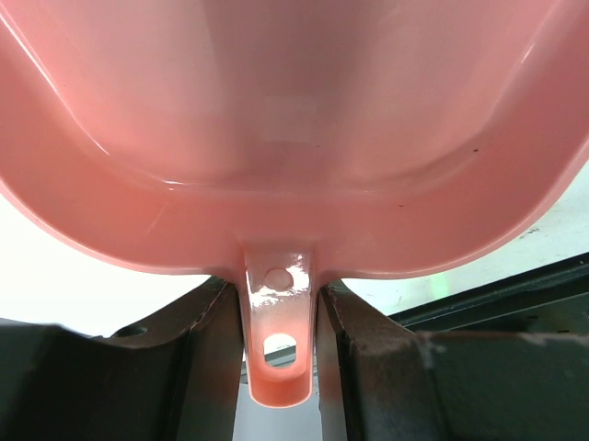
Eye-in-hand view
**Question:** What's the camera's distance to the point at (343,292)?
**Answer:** Approx. 10.3 centimeters

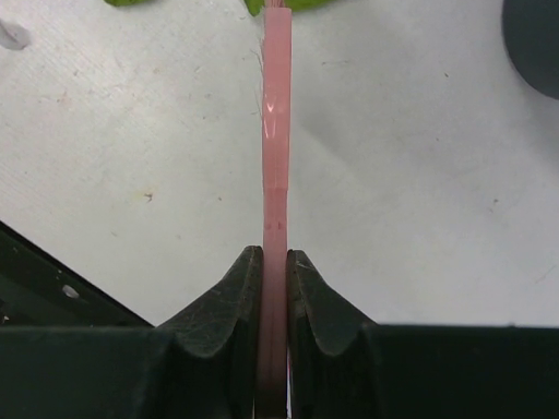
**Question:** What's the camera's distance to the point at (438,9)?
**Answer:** Approx. 32.6 centimeters

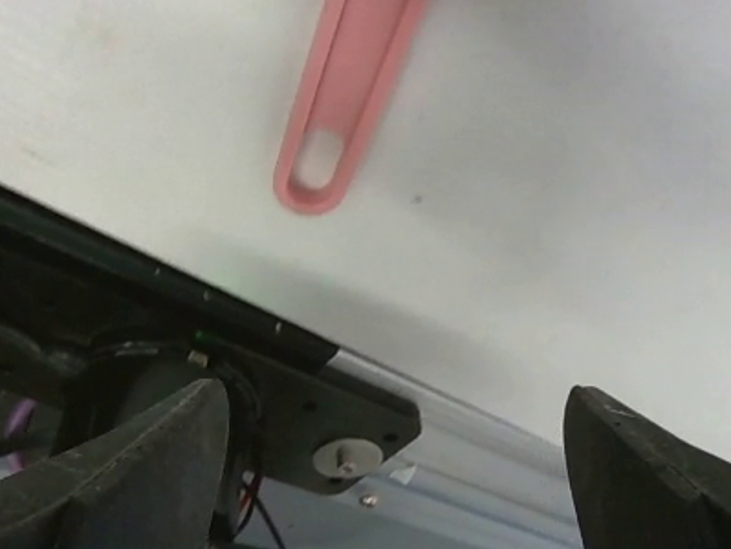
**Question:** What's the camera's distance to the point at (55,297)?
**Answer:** Approx. 22.5 centimeters

